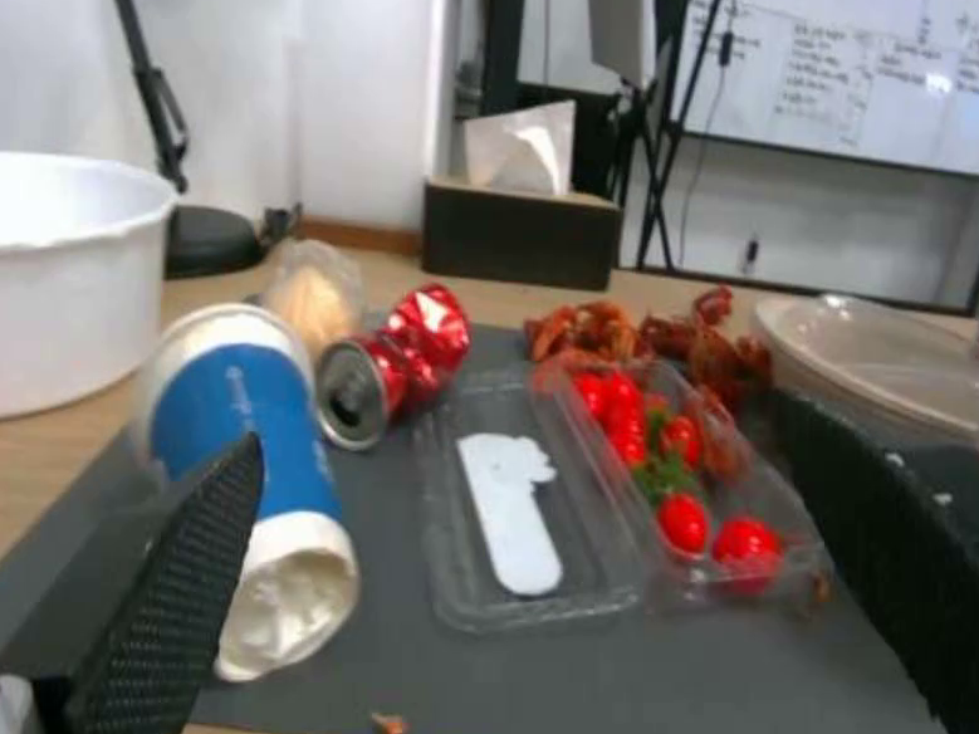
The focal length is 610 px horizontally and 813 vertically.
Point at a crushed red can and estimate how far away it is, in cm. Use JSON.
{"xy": [376, 375], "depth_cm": 36.8}
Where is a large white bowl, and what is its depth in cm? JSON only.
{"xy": [11, 268], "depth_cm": 34.1}
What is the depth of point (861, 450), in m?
0.092
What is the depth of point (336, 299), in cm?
47.0
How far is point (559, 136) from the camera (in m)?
0.712
